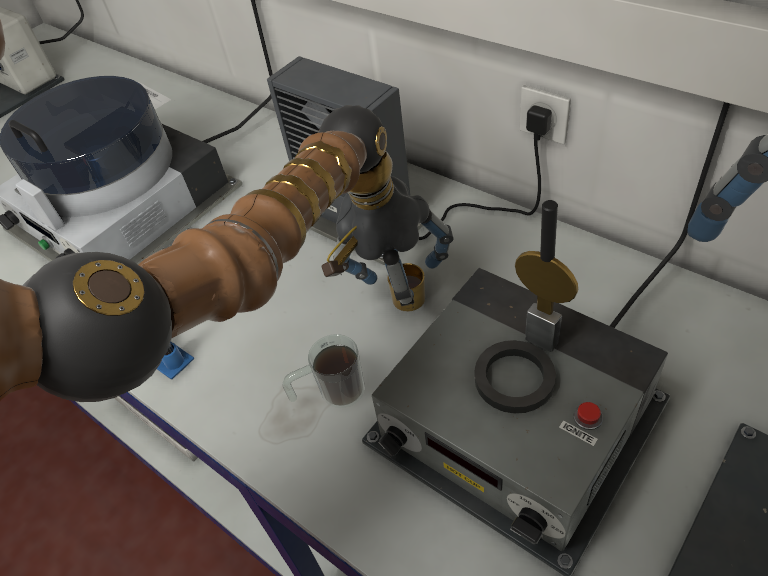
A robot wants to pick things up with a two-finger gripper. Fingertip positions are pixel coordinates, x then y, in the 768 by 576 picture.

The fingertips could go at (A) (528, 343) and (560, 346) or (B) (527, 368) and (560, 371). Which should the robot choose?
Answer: B

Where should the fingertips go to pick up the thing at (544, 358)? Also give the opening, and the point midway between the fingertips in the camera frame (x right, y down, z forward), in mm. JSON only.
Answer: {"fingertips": [[466, 373], [496, 376]], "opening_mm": 38, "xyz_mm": [124, 111, 840]}

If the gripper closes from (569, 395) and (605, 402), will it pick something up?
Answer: No

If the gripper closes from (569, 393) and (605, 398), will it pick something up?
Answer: No

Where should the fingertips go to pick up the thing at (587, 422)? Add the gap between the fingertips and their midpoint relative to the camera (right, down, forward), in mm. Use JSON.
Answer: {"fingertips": [[566, 412], [608, 423]], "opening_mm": 49, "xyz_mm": [242, 155, 783]}

